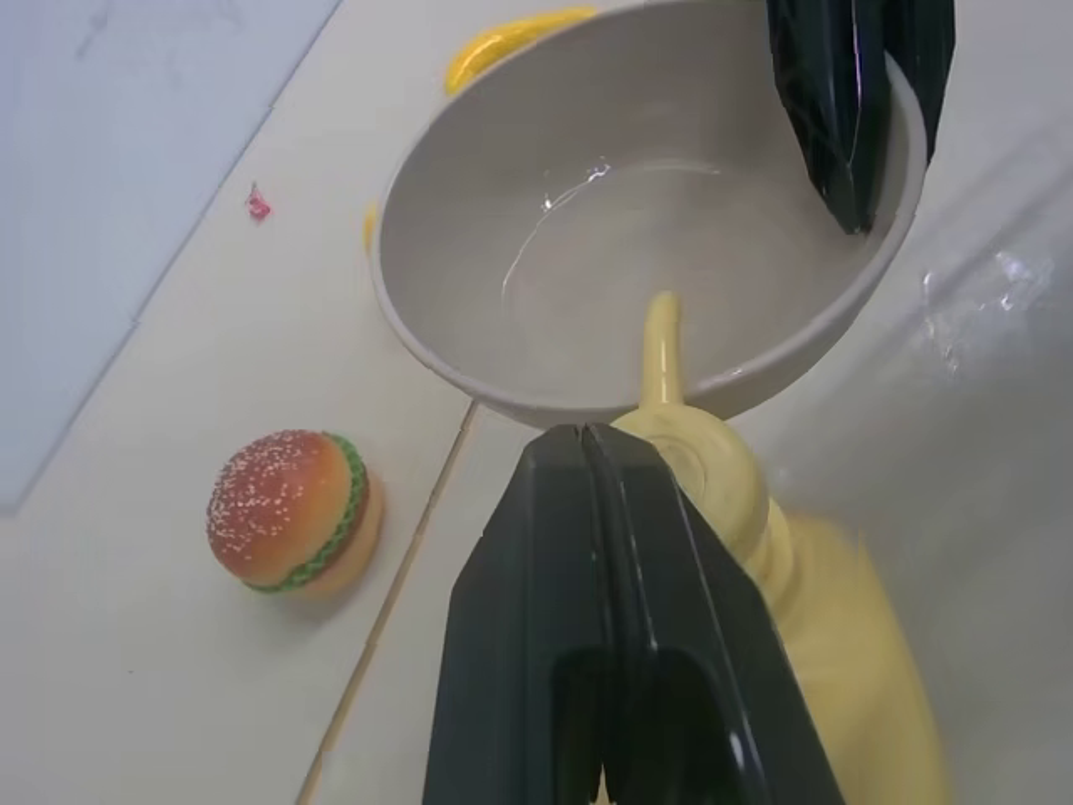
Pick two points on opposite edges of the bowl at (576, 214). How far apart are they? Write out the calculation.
Actual size ≈ 12.6 cm
Edges: (380, 224), (917, 198)
Size in pixels = √((917 − 380)² + (224 − 198)²) = 538 px
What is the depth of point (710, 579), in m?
0.063
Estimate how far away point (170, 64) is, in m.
0.559
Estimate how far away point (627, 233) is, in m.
0.198
